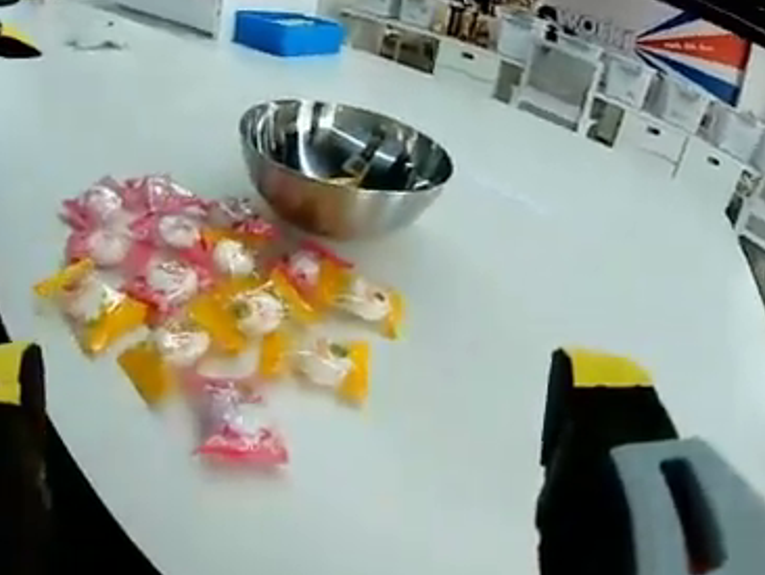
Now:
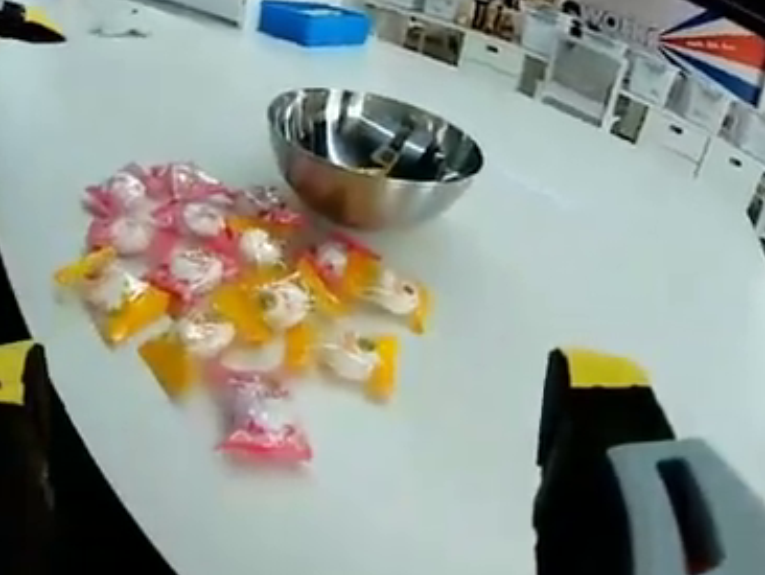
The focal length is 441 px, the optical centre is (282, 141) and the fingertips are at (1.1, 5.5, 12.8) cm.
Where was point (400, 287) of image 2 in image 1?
[371, 294]
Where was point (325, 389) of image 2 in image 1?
[299, 395]
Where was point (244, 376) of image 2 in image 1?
[219, 383]
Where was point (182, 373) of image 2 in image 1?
[160, 381]
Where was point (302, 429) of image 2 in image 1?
[277, 433]
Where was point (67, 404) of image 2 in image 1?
[50, 412]
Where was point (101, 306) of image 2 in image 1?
[80, 317]
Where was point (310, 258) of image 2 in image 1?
[282, 267]
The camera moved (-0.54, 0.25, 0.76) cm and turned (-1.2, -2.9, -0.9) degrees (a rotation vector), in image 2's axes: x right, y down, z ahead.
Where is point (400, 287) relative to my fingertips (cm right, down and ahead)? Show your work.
Match in image 1: (371, 294)
Lens distortion: small
Corrected for the turn = (371, 294) rotated by (1.2, 2.9, 0.9) degrees = (391, 287)
Shift in x = 391 − 400 = -9 px, too small to triangulate
Depth ≈ 30.1 cm
Right of the camera ≈ 8.5 cm
Down from the camera ≈ 10.6 cm
From the fingertips = (right, down, depth) − fingertips = (8.5, 10.6, 30.1) − (1.1, 5.5, 12.8) = (7.4, 5.1, 17.3) cm
Between the fingers? no
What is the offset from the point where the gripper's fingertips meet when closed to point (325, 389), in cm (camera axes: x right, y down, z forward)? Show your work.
Match in image 1: (299, 395)
Lens distortion: too large to triangulate
Depth ≈ 23.3 cm
Right of the camera ≈ 2.5 cm
Down from the camera ≈ 14.9 cm
From the fingertips = (right, down, depth) − fingertips = (2.5, 14.9, 23.3) − (1.1, 5.5, 12.8) = (1.4, 9.4, 10.5) cm
Between the fingers? no
